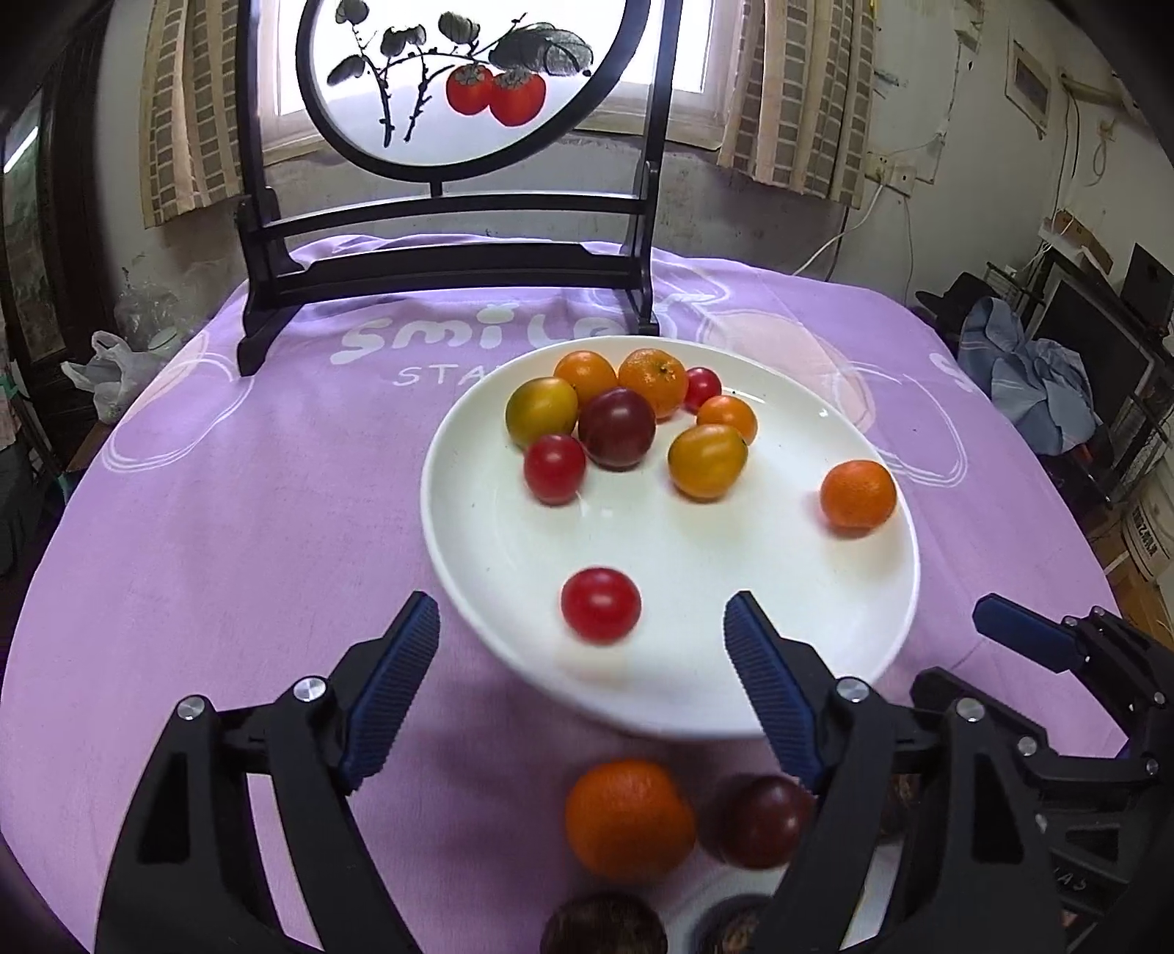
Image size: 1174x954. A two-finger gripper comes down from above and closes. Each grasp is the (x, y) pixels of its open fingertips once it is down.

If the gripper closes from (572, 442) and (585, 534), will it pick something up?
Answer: No

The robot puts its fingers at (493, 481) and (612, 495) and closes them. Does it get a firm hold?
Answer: Yes

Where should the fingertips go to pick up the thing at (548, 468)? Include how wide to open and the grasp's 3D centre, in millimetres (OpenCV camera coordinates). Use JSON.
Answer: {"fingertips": [[517, 463], [591, 506]], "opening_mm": 46, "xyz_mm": [-14, 0, 224]}

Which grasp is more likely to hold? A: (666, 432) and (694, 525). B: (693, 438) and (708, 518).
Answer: B

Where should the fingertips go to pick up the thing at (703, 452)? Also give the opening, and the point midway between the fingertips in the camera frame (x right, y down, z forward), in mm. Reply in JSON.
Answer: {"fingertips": [[649, 474], [752, 479]], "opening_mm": 59, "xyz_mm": [65, -3, 234]}

